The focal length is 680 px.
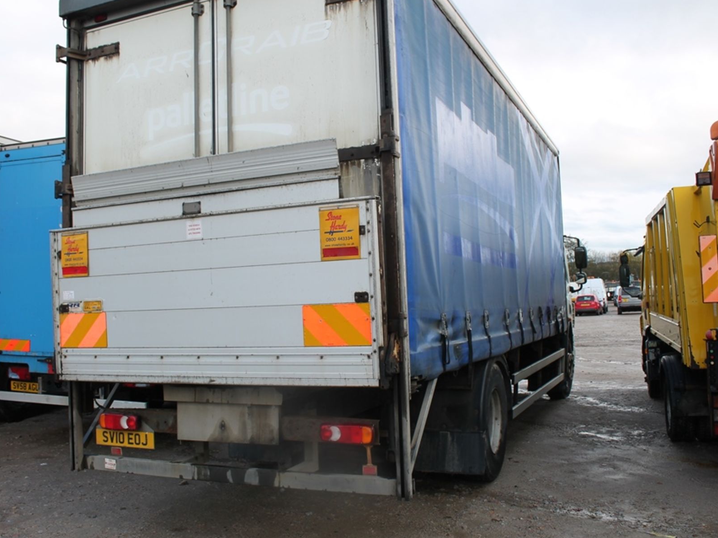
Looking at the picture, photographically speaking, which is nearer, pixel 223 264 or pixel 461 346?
pixel 223 264

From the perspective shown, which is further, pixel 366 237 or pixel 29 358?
pixel 29 358

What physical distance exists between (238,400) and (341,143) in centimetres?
175

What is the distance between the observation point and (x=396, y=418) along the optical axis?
13.3 feet

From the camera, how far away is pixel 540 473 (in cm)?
631

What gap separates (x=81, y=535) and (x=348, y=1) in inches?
161

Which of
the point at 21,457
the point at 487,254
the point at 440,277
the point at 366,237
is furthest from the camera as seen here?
the point at 21,457

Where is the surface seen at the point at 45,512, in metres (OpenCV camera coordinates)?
(-2.48, 1.93, 5.32)

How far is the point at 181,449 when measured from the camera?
4576 mm

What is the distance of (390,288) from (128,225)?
75.5 inches

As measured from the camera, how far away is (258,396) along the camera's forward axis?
4.25 meters

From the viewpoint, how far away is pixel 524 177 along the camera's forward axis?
775cm

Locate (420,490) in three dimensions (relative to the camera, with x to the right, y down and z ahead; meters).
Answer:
(0.52, 1.86, 5.73)

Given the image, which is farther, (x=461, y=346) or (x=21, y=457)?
(x=21, y=457)

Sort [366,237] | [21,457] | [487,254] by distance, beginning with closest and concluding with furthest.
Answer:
[366,237] → [487,254] → [21,457]

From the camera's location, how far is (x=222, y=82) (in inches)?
181

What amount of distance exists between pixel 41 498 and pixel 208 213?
317 centimetres

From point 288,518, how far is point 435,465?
1184 millimetres

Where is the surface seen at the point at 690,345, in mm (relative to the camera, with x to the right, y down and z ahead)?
(2943, 677, 6080)

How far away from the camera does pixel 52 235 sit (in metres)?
4.88

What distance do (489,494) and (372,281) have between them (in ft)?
8.87

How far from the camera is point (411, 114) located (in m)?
4.35

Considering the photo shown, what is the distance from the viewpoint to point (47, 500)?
5.64 meters
